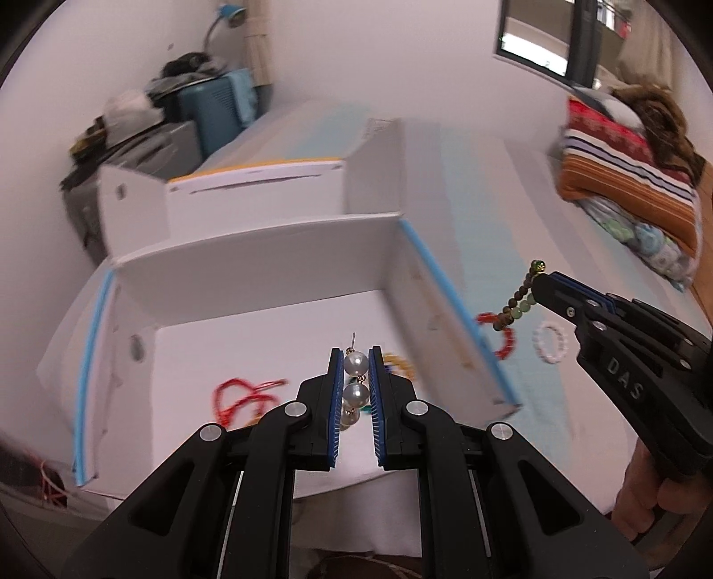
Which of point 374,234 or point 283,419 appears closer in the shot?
point 283,419

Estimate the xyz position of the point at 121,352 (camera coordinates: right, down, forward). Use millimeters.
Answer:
(-245, 63, 206)

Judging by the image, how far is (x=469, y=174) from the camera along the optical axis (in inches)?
28.34

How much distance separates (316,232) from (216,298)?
0.145 metres

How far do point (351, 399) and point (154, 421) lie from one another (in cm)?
27.0

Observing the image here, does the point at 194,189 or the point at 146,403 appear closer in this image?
the point at 146,403

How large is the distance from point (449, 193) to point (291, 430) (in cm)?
67.1

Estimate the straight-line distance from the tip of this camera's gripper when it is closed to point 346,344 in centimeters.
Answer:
19.1

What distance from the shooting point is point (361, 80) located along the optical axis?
3.013ft

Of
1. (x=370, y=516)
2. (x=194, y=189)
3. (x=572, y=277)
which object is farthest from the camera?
(x=572, y=277)

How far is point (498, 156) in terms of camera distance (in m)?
0.848

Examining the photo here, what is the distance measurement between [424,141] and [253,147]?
0.577m

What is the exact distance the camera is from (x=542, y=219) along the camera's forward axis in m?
0.610

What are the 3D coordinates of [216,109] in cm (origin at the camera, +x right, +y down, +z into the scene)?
(-48.5, -64.8, 71.6)

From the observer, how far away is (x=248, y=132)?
32.89 inches

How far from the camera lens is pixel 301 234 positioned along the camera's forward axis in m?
0.277

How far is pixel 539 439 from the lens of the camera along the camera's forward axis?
0.243m

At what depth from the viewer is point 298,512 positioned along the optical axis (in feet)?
0.652

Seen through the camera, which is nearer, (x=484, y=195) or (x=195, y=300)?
(x=195, y=300)

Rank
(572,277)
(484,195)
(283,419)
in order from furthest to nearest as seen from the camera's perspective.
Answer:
(484,195), (572,277), (283,419)

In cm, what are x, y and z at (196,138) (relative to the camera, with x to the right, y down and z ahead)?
(-52.4, -51.3, 69.5)

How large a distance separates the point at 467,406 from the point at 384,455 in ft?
0.631

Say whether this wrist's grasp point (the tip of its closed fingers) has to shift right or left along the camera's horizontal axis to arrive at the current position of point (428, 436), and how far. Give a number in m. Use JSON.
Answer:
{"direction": "right", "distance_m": 0.020}

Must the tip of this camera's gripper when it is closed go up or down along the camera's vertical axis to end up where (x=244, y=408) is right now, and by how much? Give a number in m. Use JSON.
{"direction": "down", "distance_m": 0.086}

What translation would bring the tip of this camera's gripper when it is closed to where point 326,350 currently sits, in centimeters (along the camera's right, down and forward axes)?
(-3.2, 3.1, 18.1)

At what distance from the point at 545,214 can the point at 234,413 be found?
2.816ft

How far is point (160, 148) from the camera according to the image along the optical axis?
0.562 m
